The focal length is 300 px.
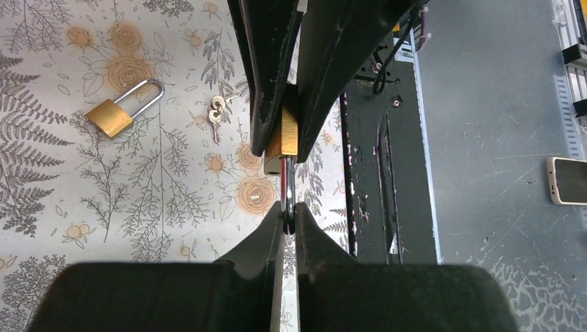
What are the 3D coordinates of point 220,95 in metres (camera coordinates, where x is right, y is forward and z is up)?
(-0.080, 0.320, 0.079)

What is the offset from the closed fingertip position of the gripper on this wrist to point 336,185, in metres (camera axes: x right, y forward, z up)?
(0.051, 0.203, -0.001)

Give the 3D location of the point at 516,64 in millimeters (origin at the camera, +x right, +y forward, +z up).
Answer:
(393, 522, 186)

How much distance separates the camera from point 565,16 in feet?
2.018

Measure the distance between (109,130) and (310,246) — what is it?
0.826ft

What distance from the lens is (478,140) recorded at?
0.452m

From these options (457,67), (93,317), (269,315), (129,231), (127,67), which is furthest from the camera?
(457,67)

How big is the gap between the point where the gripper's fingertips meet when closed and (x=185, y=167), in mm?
182

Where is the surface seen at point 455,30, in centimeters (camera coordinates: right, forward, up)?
(25.9, 47.7, 22.4)

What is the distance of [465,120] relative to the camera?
44.8 centimetres

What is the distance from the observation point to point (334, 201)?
0.348m

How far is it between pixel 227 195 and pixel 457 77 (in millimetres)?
397

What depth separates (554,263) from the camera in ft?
1.530

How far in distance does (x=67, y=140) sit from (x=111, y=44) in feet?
0.337

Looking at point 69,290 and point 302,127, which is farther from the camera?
point 302,127

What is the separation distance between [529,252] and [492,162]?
0.147 m

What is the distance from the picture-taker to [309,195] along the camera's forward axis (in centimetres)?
33.8

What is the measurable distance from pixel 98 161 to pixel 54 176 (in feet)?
0.115

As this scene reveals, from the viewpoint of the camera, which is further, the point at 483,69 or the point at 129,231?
the point at 483,69

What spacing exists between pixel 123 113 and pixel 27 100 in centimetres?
7.8

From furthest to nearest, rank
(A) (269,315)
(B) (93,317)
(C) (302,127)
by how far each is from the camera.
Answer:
(C) (302,127) > (A) (269,315) > (B) (93,317)

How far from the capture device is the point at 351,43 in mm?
89

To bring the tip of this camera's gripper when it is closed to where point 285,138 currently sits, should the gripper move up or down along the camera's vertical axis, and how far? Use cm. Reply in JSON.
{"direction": "up", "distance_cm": 3.1}

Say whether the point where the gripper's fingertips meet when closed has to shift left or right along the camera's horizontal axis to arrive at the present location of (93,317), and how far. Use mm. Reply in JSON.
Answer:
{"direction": "left", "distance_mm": 19}

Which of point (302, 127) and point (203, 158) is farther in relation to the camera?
point (203, 158)

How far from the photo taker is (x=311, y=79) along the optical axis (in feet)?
0.351

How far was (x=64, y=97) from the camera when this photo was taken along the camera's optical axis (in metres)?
0.267
